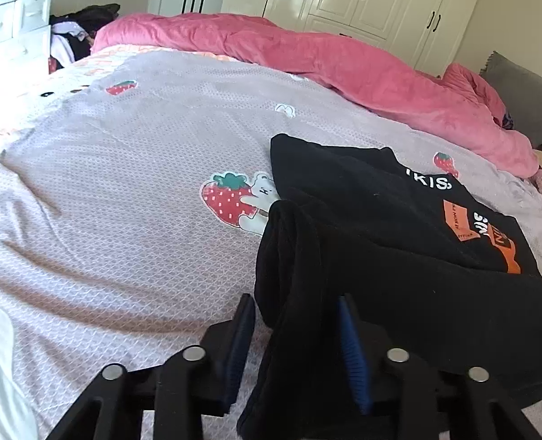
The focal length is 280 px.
The estimated depth of the point at (58, 207) from the camera is 183 mm.
The camera sees the point at (246, 7) at a depth of 1982 mm.
From the lilac strawberry-print bedsheet near (115, 220) to the point at (246, 7) it is 2656 mm.
Going straight from the point at (363, 15) to the point at (58, 207) covers 2829 mm.
The depth at the lilac strawberry-print bedsheet near (115, 220) is 190 mm.
The point at (363, 15) appears at a camera distance of 1977 mm.
